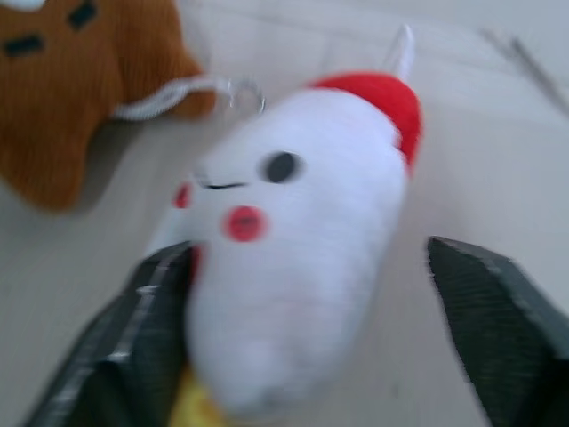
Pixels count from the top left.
Question: Range to point (537, 398), in cm?
Answer: 6.1cm

Question: Range to the white plush at (293, 268), in cm?
Answer: 7.9cm

Question: Range to point (499, 354), in cm?
Answer: 6.9cm

Question: Range to point (335, 294), in cm?
Answer: 8.2cm

Question: Range to point (194, 340), in cm?
Answer: 7.6cm

Question: Range to point (319, 179), in cm?
Answer: 9.7cm

Question: Estimate the camera's range to point (301, 197). Measure in cm.
Answer: 9.3cm

